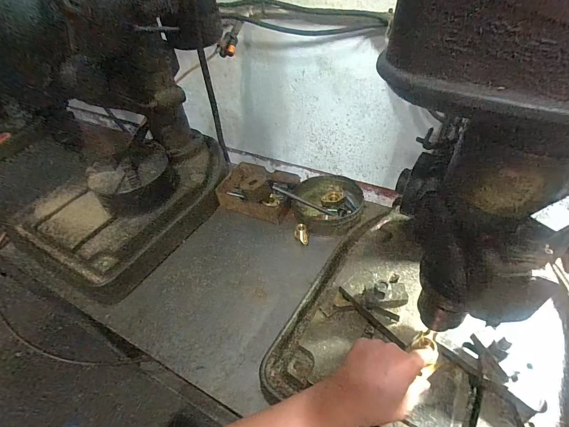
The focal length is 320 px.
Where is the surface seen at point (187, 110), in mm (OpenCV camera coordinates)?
(-502, -538, 1665)

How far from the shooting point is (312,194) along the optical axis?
2.607 ft

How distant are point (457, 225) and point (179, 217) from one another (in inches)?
23.84

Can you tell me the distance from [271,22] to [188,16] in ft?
1.932

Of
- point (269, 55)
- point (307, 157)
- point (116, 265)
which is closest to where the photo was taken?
point (116, 265)

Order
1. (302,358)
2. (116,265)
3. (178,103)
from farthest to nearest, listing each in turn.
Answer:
(178,103)
(116,265)
(302,358)

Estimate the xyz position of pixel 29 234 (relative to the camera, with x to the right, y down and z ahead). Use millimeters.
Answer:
(-591, 49, 744)

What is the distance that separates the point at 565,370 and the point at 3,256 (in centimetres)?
112.2

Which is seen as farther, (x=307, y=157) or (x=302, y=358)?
(x=307, y=157)

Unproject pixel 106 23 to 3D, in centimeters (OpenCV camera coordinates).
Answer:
(-31.8, -34.0, 57.2)

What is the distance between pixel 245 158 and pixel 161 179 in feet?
3.521

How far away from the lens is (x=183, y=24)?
669mm

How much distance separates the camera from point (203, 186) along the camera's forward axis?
0.772 meters

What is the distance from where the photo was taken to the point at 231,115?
1616mm

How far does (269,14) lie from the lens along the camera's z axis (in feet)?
3.740

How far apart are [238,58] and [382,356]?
134.5 cm

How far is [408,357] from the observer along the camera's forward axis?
13.25 inches

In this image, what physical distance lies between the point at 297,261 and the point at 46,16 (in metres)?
0.579

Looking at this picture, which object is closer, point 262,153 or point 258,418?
point 258,418

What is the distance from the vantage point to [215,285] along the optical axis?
646 millimetres

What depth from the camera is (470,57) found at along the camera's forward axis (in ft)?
0.460

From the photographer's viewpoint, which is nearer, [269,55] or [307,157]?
[269,55]

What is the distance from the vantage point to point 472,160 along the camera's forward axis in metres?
0.219
